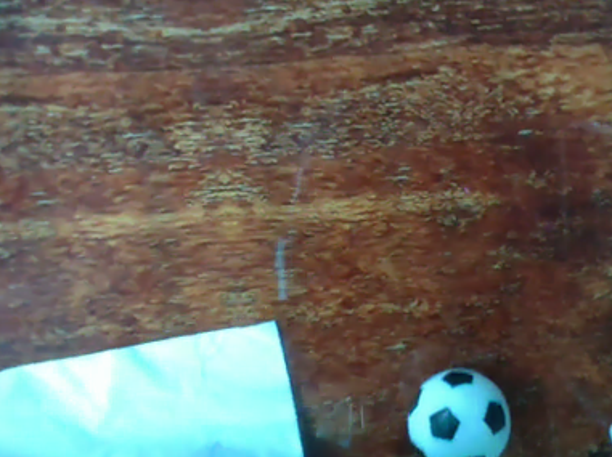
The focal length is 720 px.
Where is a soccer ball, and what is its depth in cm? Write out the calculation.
Location: (460, 419)
Edge pixels: (426, 455), (495, 385)
Size in pixels = √((495 − 426)² + (455 − 385)²) = 98 px
Physical size ≈ 3.3 cm
Depth = focal length × physical size ÷ size in pixels = 720 × 3.3 ÷ 98 = 24.2 cm
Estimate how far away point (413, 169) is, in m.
0.25
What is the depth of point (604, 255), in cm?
26.4
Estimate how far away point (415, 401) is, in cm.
25.3
